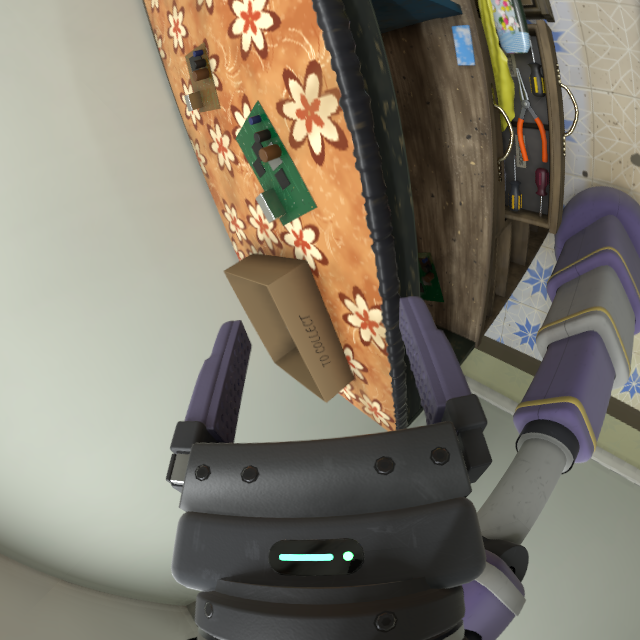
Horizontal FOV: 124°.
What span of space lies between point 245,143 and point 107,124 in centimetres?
33.3

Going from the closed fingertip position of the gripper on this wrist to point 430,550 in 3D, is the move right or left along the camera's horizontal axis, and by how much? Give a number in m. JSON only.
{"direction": "right", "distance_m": 0.021}

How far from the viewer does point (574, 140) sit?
64.1 centimetres

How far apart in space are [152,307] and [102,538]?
0.878m

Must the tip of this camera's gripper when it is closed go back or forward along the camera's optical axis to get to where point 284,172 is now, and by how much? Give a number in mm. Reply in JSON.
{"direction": "forward", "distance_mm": 190}

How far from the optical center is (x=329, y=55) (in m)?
0.171

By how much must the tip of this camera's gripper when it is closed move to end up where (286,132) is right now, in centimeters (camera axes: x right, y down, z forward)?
(-3.7, -20.3, 14.3)

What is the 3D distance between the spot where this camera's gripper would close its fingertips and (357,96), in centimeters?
19.5

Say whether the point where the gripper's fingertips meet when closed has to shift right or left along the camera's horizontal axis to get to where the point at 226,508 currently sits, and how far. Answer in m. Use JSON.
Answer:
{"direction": "left", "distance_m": 0.022}

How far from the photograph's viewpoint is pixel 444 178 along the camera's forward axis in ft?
1.537

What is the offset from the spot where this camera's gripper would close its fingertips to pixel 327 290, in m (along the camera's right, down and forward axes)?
(0.010, -0.043, 0.286)

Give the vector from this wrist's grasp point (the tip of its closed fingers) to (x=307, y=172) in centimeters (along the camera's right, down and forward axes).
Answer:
(-1.4, -16.0, 16.1)

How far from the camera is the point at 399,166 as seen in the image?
266 millimetres

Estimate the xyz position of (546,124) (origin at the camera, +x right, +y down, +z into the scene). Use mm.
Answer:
(429, -370, 355)

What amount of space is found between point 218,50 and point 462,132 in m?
0.390

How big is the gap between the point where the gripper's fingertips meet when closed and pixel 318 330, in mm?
322

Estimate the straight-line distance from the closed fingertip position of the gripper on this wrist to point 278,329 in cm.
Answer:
51.9

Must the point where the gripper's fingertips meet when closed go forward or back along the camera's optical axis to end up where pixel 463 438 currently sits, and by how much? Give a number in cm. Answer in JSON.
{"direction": "back", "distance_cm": 6.0}

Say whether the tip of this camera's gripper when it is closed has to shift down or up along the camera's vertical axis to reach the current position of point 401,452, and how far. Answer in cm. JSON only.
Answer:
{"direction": "down", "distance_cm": 2.9}

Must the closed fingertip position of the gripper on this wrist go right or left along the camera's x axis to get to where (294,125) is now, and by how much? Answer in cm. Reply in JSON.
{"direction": "left", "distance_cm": 2.7}
